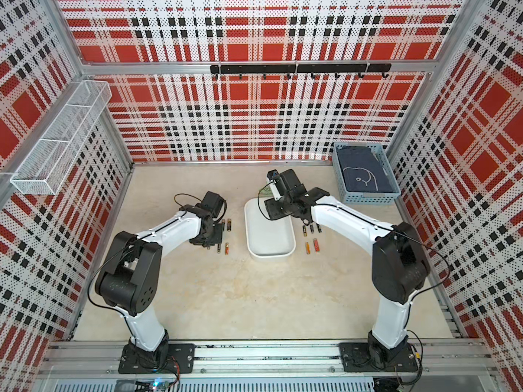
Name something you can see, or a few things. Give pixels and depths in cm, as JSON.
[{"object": "dark blue cloth in basket", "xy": [362, 169], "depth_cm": 109.6}, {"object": "black hook rail", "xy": [336, 68], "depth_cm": 90.3}, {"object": "green circuit board", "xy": [160, 386], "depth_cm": 69.9}, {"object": "white wire mesh shelf", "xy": [42, 170], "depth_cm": 69.7}, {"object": "aluminium base rail", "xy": [221, 371], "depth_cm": 74.2}]
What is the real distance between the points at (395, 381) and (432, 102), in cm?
90.3
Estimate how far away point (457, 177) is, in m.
0.864
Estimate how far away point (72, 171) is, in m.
0.885
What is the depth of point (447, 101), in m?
0.904
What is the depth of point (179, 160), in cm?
128.5
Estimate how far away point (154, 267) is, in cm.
48.9
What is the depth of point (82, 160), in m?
0.947
